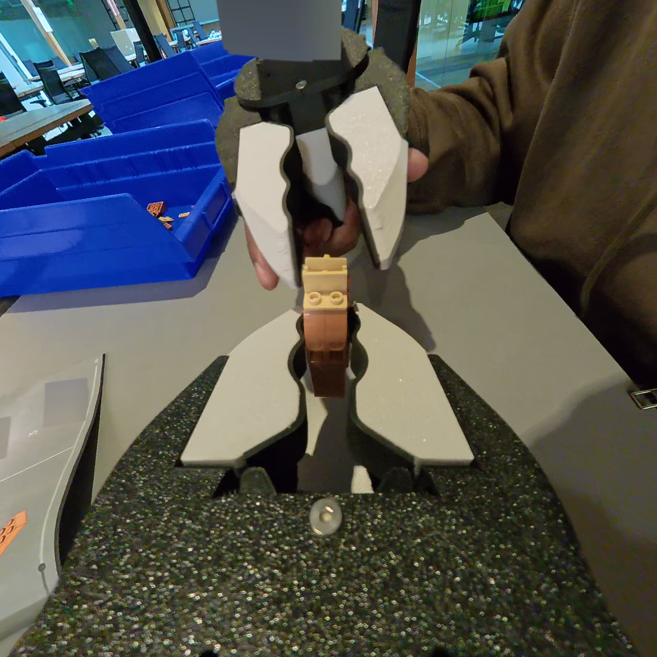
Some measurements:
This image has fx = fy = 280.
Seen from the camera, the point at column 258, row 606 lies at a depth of 4 cm.
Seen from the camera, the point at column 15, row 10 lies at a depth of 446 cm.
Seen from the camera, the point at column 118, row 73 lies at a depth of 349 cm.
